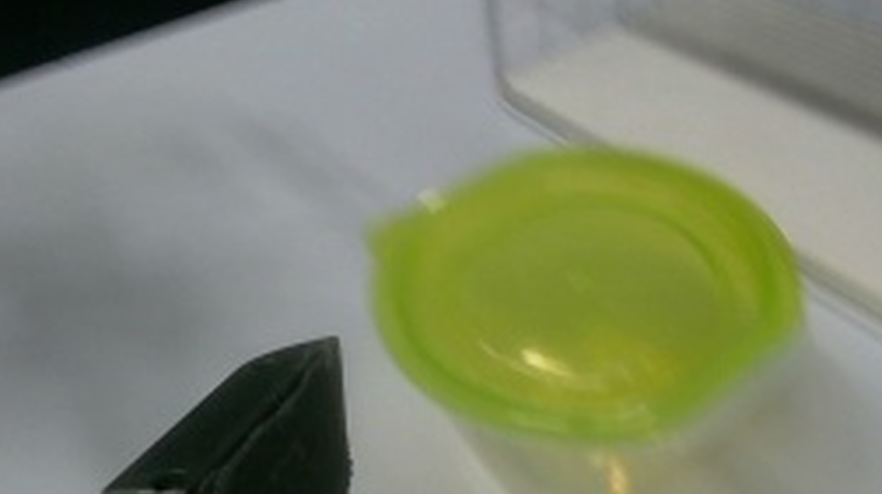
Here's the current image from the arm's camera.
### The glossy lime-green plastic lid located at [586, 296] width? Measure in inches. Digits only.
4.0

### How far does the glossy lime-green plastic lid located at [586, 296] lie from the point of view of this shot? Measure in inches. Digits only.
7.7

